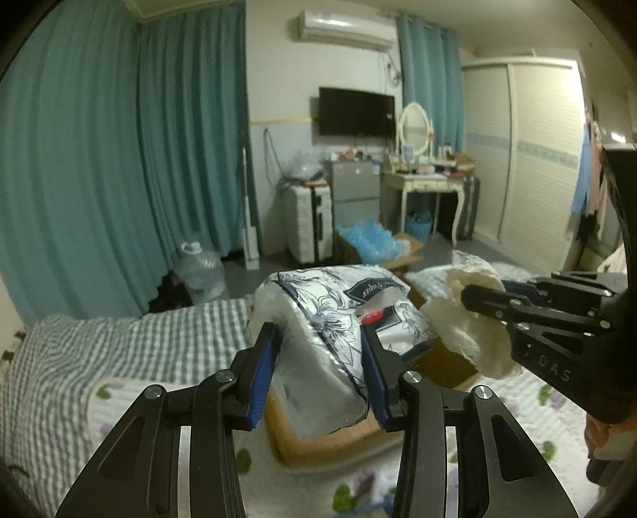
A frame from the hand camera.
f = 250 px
Which is closest to the camera between the spot at column 249, row 71 and the bed near column 120, row 358? Answer: bed near column 120, row 358
Looking at this photo, is the floral tissue pack near column 334, row 314 or the cardboard box near column 319, row 446 farther from where the picture was taken? Answer: cardboard box
What distance separates the spot at column 337, row 471 from the camera? (Unit: cm) No need to be exact. Number only. Answer: 20
Can you tell how far the spot at column 419, row 110 is from the camera? (Unit: cm) No need to be exact. Number only. Answer: 185
How much farther from the viewer is the spot at column 444, row 234 than the spot at column 354, row 157? (Unit: cm) No need to be exact. Number only. Answer: 61
Let me know the depth of the spot at column 380, row 119. (Unit: cm) No need to be exact. Number only. Answer: 184
The spot at column 350, row 283 is how far from the camera? (Unit: cm) No need to be exact. Number only. Answer: 14
Estimate the distance that separates the bed near column 120, row 358 and the spot at column 337, row 471. (Unit: cm) No need to be exact. Number only. Answer: 39
